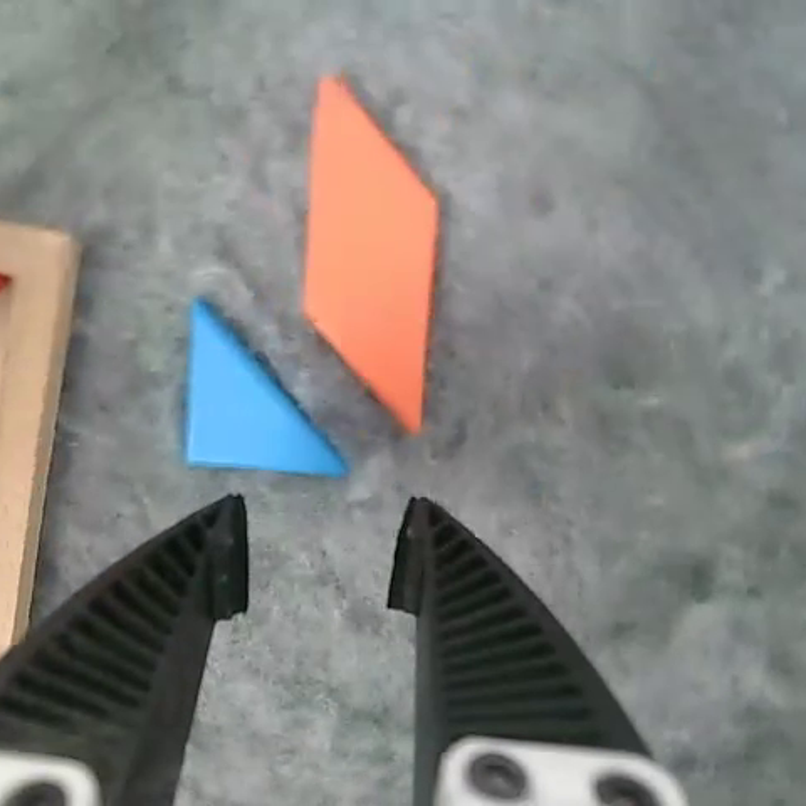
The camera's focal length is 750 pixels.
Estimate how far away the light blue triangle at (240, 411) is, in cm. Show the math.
Real span ≈ 2.5 cm
Edge pixels: (185, 457), (278, 380)
Span in the image = √((278 - 185)² + (457 - 380)²) = 121 px
Distance from the camera = focal length × real span / span in the image = 750 × 2.5 / 121 = 15.5 cm
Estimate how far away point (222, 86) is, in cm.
15.8
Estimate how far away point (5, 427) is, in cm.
15.4
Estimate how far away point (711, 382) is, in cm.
16.4
